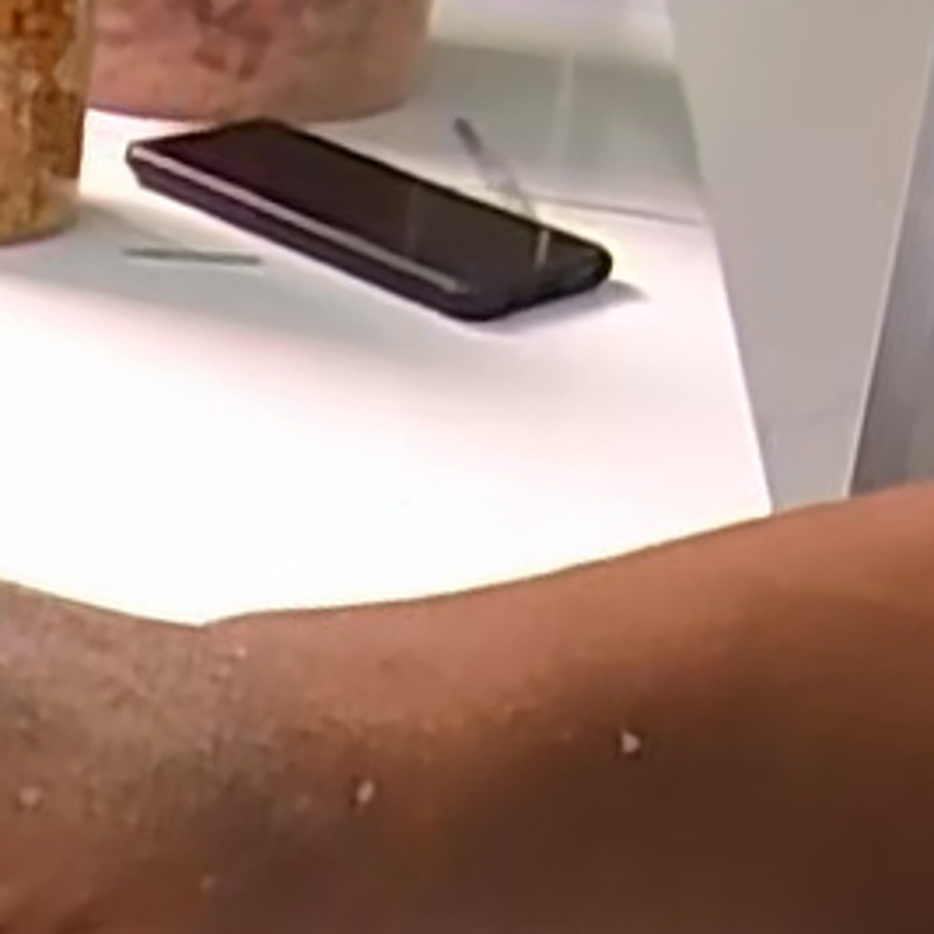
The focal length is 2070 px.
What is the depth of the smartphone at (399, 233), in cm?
70.8
